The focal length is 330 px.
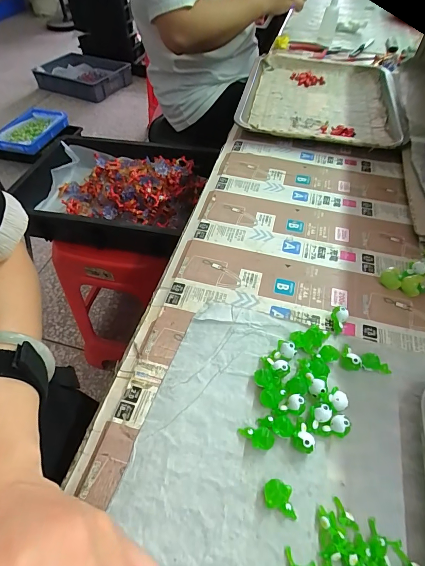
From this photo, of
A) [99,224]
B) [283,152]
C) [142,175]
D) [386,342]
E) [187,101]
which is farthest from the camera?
[187,101]

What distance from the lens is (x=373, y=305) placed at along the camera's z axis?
33.1cm

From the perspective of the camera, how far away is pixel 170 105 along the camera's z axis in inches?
39.09

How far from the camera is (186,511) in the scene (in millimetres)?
224

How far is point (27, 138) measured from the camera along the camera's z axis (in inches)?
79.86

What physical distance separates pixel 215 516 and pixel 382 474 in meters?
0.123

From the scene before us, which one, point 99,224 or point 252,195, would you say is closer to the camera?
point 252,195

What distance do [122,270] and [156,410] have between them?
0.504m

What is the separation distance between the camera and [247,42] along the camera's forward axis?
93.9 centimetres

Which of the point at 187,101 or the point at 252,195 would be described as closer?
the point at 252,195

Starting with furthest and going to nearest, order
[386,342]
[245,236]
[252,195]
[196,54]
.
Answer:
1. [196,54]
2. [252,195]
3. [245,236]
4. [386,342]

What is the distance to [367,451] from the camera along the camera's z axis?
24.9 cm

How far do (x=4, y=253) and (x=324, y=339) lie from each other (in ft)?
0.891

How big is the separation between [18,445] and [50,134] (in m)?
2.401

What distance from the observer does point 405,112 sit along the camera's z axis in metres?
0.541

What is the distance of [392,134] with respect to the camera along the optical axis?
1.686 feet

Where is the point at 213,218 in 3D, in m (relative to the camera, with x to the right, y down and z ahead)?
(0.002, -0.080, 0.407)

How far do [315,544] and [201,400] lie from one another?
4.68 inches

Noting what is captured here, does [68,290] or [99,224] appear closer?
[99,224]

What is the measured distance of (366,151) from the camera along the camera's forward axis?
0.483m

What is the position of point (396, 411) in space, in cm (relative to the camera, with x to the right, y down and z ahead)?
(14.7, 10.3, 26.4)

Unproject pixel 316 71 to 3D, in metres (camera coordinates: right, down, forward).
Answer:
(0.204, -0.414, 0.649)

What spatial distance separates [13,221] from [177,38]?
74.2 cm
